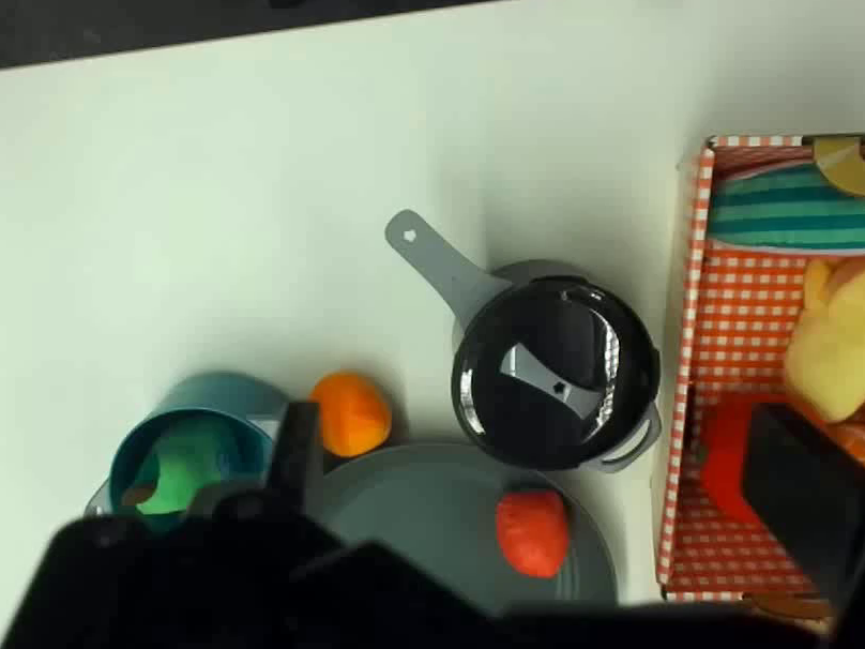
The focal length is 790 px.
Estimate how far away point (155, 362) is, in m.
0.55
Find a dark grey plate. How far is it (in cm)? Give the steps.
Position in the image: (410, 498)
Edges: (351, 461), (615, 594)
Size in pixels = √((615 - 351)² + (594 - 461)²) = 296 px
Actual size ≈ 20.7 cm
Distance = focal length · actual size / size in pixels = 790 · 20.7 / 296 = 55.2 cm
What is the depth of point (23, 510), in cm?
58.2
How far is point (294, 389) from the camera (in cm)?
54.9
